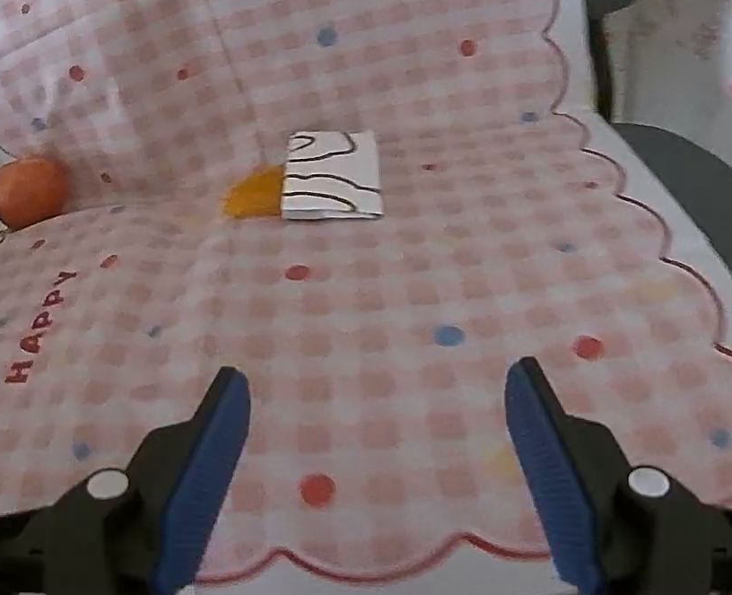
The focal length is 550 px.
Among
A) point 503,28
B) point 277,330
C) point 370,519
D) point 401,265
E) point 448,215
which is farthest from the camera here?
point 503,28

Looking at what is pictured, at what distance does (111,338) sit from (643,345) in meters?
0.294

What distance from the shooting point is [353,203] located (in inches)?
14.57

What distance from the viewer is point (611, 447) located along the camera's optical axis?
0.087 meters

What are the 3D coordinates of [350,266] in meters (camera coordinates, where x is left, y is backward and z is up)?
(0.009, -0.334, 0.019)

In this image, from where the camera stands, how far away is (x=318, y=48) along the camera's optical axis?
413 millimetres

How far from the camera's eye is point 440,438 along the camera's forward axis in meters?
0.242

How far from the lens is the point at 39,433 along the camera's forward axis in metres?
0.260

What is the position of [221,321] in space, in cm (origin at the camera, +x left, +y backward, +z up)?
(8.1, -30.5, -1.4)

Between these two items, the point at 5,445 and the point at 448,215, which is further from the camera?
the point at 448,215

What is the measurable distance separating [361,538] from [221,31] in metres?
0.379

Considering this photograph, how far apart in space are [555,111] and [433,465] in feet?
1.129

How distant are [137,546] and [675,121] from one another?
79.7cm

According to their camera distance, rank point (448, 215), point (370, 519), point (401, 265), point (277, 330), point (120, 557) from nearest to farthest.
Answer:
point (120, 557) < point (370, 519) < point (277, 330) < point (401, 265) < point (448, 215)

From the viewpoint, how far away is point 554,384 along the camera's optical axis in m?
0.251

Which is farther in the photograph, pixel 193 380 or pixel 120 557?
pixel 193 380

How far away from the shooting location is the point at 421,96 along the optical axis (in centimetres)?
44.5

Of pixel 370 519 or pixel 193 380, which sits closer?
pixel 370 519

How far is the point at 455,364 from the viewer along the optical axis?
27.0 centimetres

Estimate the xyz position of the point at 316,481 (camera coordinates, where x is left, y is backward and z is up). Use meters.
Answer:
(0.022, -0.233, -0.081)

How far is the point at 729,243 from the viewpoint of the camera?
28.5cm

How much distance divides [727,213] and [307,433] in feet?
0.959
